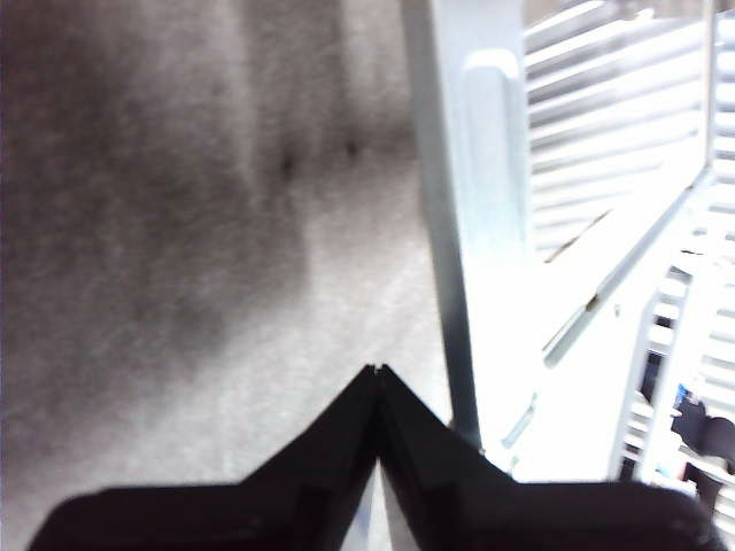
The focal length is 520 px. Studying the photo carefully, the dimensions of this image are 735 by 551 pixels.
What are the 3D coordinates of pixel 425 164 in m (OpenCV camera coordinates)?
(0.010, -0.024, 0.110)

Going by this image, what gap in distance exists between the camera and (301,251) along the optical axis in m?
0.148

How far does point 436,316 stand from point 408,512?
0.144 meters

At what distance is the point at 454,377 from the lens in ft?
0.414

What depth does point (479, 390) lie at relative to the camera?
0.127 m

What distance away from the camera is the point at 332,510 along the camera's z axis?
2.90 inches

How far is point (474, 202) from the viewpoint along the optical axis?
0.379 feet

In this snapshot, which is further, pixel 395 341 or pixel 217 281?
pixel 395 341

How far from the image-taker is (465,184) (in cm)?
11.1

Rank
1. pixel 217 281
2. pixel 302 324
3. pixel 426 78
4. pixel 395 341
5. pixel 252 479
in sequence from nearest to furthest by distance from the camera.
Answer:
pixel 252 479
pixel 426 78
pixel 217 281
pixel 302 324
pixel 395 341

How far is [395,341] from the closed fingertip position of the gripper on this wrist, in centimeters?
8.0

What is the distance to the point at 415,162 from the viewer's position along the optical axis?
0.602 ft

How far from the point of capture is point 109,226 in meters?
0.102

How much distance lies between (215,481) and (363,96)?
0.116 metres

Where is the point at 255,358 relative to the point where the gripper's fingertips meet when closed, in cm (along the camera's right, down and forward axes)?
(-3.4, -0.7, 2.0)

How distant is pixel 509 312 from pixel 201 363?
0.261ft

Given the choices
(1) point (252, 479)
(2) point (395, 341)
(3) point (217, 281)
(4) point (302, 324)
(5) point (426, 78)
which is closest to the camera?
(1) point (252, 479)

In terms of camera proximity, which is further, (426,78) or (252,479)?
(426,78)

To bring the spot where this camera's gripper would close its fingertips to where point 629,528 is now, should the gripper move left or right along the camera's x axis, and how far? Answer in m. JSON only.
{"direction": "right", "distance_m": 0.024}

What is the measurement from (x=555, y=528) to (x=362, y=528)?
0.059 metres

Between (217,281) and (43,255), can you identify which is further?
(217,281)

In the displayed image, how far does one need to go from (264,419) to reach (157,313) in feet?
0.171

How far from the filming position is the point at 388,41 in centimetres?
15.7

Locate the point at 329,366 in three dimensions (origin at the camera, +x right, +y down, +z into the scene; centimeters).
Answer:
(-1.6, 3.0, 17.1)

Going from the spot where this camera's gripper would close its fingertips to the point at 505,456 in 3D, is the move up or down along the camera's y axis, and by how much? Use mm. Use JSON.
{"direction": "down", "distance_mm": 20}

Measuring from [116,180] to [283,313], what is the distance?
6.0 cm

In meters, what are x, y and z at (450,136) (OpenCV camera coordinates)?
(0.015, -0.028, 0.105)
